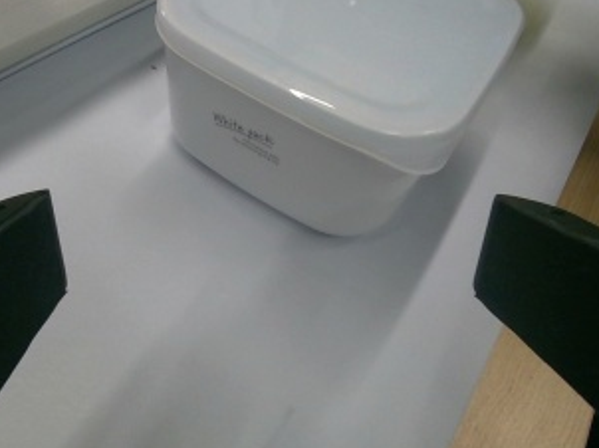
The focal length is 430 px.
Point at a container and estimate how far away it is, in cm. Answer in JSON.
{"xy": [272, 108], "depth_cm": 13.1}
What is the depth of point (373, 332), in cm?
15.3
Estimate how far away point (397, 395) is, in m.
0.14
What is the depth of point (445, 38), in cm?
14.8
